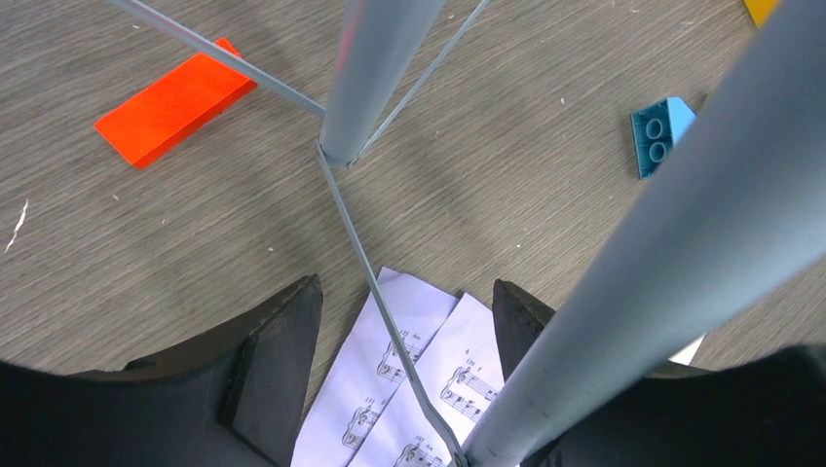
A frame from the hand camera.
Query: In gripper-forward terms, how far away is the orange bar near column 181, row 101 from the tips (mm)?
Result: 101 millimeters.
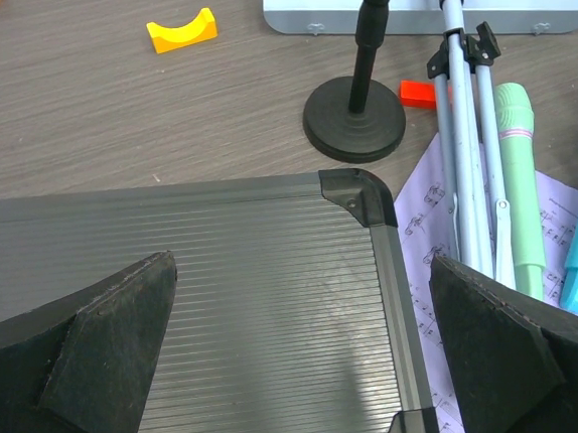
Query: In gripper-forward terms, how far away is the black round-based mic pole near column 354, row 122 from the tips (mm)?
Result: 272 millimeters.
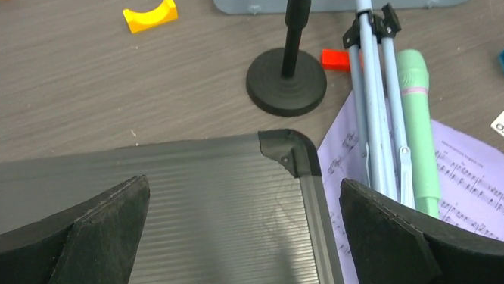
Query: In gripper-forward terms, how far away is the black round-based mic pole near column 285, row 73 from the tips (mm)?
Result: 260 millimeters.
